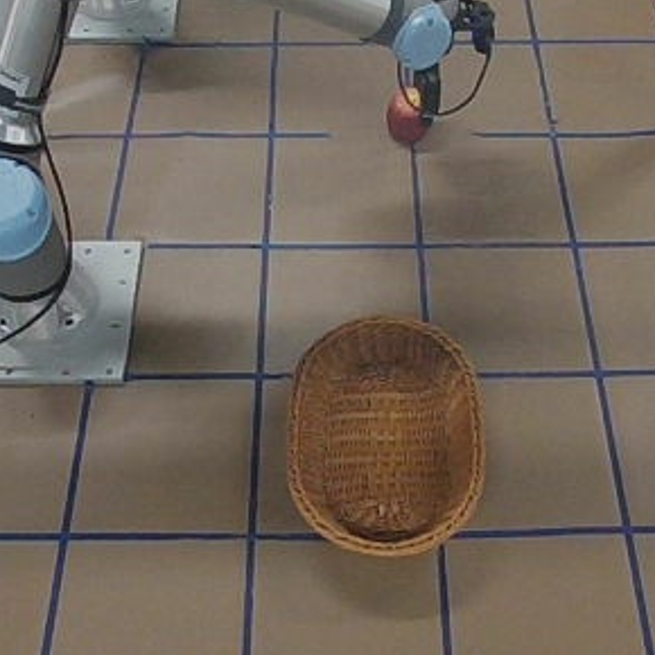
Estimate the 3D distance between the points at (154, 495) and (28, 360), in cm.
28.7
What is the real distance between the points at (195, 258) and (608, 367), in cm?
63.9
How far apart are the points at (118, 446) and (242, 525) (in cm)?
21.0
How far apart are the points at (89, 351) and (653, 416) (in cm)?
79.4
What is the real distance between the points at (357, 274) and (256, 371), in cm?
22.9
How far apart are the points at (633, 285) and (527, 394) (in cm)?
26.1
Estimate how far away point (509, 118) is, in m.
1.441
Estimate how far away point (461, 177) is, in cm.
136.7
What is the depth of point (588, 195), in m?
1.346
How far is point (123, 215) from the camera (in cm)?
132.9
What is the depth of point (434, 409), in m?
1.128
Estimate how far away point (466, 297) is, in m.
1.247
